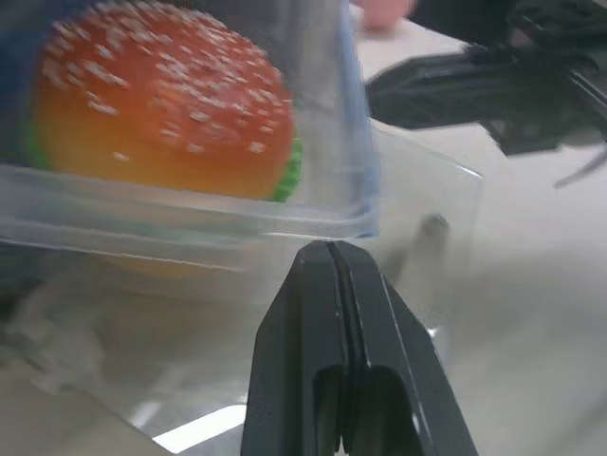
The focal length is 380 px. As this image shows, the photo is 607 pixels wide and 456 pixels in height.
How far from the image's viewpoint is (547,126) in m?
0.158

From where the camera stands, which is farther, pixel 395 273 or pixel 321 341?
pixel 395 273

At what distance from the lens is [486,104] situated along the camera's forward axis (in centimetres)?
15.7

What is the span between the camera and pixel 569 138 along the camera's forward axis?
16.3 centimetres

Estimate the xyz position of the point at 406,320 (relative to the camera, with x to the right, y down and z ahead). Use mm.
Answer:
(18, 16, 66)

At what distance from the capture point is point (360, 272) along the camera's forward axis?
0.075 meters

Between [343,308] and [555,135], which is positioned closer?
[343,308]

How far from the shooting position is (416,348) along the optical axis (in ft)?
0.201

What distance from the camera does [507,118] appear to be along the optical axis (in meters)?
0.159

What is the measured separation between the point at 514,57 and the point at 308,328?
0.156 metres

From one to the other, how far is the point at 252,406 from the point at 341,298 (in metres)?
0.024

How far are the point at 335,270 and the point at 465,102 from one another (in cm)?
11.9

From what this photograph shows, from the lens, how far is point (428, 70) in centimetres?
15.6

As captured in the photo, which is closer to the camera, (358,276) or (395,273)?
(358,276)

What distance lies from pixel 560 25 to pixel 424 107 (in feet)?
0.204

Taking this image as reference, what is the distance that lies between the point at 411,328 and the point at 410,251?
0.172 metres

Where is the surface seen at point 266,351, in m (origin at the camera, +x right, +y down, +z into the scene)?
(-0.006, 0.020, 0.063)

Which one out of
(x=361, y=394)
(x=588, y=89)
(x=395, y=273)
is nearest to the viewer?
(x=361, y=394)

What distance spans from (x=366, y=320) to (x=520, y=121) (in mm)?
140

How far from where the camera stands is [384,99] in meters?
0.160

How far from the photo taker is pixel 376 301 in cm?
6.7

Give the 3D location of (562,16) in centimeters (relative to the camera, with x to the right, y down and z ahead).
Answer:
(10.8, -8.9, 15.3)

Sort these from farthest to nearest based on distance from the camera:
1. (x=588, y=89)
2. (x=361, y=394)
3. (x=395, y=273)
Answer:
1. (x=395, y=273)
2. (x=588, y=89)
3. (x=361, y=394)
